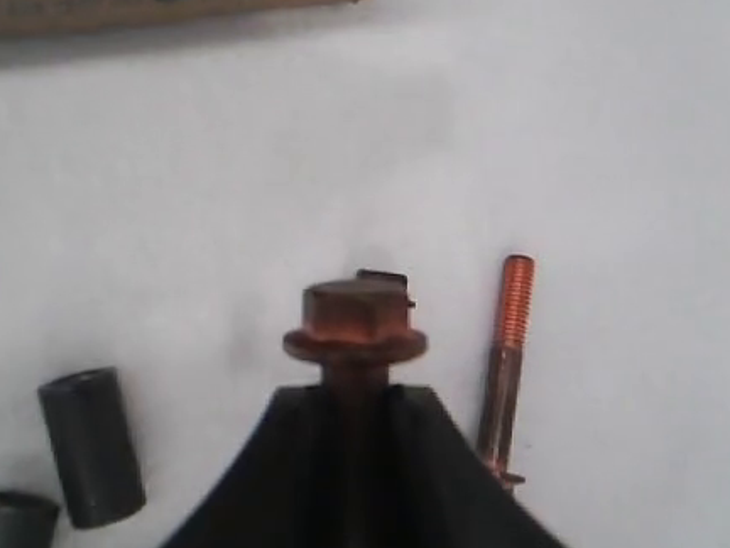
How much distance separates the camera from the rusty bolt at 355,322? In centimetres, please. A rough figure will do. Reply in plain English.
Roughly 11 cm from the viewpoint.
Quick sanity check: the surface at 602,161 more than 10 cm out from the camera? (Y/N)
Y
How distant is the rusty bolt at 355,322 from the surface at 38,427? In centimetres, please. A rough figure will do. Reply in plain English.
12 cm or so.
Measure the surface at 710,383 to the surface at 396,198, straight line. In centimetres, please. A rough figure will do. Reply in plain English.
The distance is about 13 cm.
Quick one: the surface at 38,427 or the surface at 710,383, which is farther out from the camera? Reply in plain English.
The surface at 710,383 is further away.
